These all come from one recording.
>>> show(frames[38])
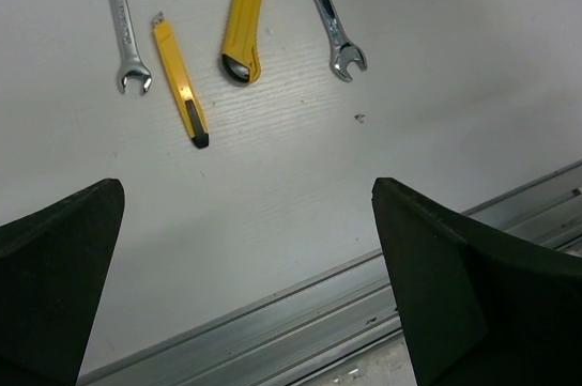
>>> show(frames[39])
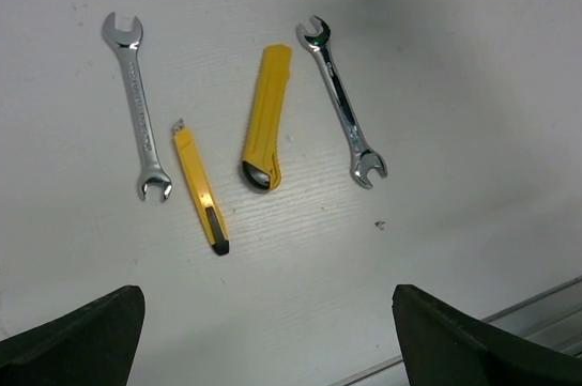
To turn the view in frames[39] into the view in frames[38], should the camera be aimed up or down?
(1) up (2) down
(2)
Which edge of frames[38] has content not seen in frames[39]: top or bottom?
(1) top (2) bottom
(2)
